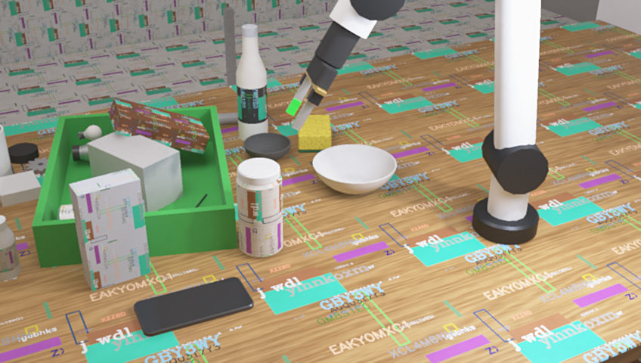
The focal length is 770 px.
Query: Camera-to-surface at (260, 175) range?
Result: 3.7 ft or so.
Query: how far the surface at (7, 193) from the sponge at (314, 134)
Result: Best guess: 1.9 ft.
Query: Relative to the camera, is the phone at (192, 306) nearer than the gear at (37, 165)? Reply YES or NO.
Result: YES.
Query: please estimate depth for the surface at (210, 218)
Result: The camera is 3.9 ft from the surface at (210, 218).
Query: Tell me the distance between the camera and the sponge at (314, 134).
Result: About 5.0 ft from the camera.
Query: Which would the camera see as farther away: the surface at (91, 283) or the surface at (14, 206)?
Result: The surface at (14, 206) is the farther one.
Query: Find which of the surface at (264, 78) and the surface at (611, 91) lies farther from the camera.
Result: The surface at (611, 91), by depth.
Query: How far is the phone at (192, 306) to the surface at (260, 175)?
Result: Close to 0.7 ft.
